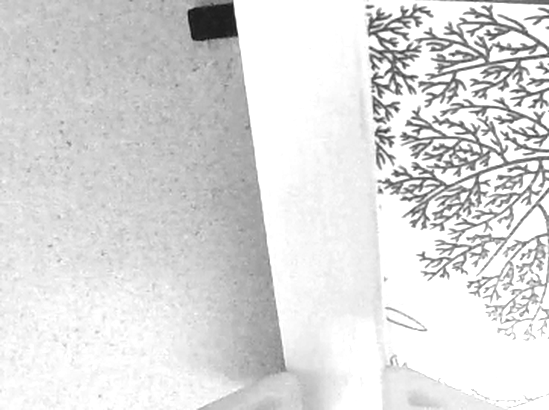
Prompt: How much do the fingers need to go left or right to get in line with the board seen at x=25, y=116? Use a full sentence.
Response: Measured left/right from the fingertips, the board seen at x=25, y=116 sits 5.0 centimeters left.

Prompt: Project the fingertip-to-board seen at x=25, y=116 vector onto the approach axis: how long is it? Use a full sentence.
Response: Measured along the approach axis, the fingertips are short of the board seen at x=25, y=116 by 2.1 centimeters.

